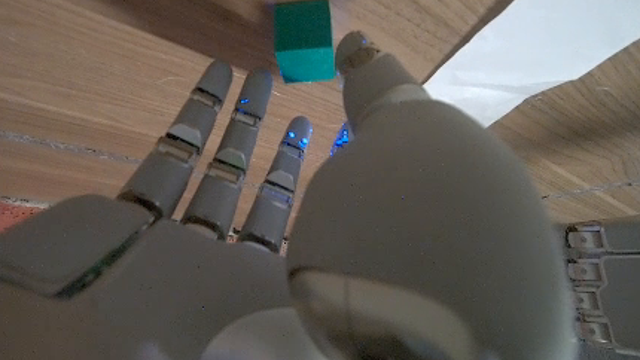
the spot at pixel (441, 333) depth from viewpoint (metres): 0.05
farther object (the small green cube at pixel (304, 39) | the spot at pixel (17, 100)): spot at pixel (17, 100)
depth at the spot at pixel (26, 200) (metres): 0.45
